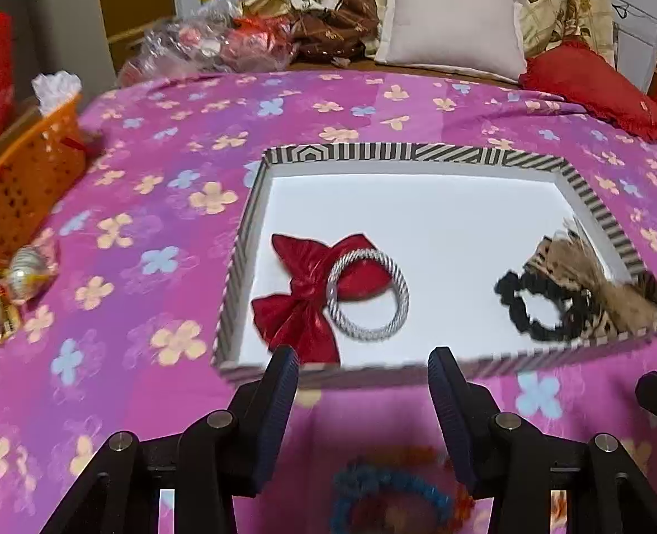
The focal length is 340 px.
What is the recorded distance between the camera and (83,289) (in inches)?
10.31

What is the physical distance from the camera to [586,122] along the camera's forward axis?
48.7 cm

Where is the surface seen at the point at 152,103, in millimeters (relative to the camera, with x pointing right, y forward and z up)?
(-343, 546, 310)

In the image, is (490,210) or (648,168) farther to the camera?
(648,168)

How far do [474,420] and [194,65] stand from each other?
885 millimetres

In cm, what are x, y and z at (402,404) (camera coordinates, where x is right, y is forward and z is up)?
(4.3, 18.9, -8.2)

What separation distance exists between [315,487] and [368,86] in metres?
0.572

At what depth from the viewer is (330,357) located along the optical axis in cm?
20.1

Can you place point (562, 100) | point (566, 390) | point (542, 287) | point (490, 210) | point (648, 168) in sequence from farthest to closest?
point (562, 100) → point (648, 168) → point (490, 210) → point (542, 287) → point (566, 390)

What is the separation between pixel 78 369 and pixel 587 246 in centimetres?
41.4

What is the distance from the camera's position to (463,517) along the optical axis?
13.4cm

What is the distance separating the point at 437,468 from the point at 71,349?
28.4 centimetres

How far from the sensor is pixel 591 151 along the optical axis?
15.81 inches

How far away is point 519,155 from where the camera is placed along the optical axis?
0.311 m

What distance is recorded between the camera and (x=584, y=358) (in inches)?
7.18

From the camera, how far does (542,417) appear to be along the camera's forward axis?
171 mm

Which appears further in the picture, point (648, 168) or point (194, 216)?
point (648, 168)
